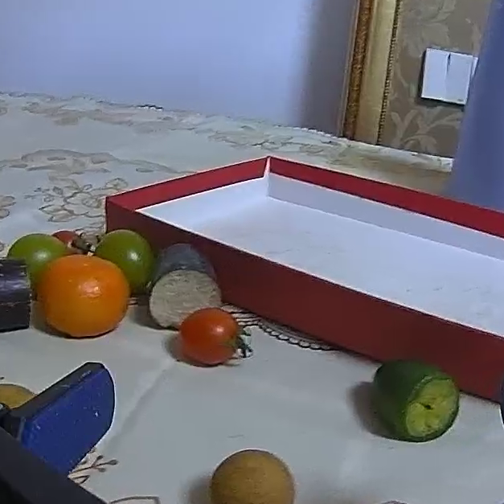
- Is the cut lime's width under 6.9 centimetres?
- yes
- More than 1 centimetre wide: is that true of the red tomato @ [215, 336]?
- yes
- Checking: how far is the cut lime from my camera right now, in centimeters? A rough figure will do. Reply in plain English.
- Seen from the camera, the cut lime lies at a depth of 22 centimetres.
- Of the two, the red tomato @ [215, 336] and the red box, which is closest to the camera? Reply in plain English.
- Of the red tomato @ [215, 336] and the red box, the lower depth value goes to the red tomato.
